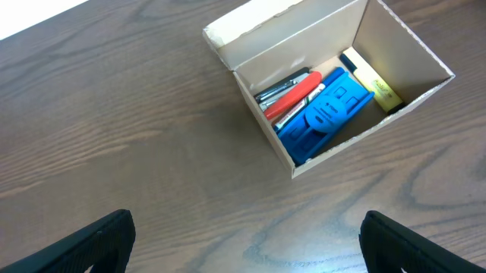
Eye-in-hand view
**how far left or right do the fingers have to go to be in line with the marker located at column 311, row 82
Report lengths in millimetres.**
right 97 mm

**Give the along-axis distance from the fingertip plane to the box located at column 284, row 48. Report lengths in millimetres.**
243 mm

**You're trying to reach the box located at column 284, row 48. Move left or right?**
right

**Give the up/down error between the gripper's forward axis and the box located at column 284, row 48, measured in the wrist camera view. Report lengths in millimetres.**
up 38 mm

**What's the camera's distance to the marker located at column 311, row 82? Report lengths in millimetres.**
361 mm

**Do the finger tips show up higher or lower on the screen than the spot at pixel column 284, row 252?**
higher

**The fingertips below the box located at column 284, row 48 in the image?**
yes

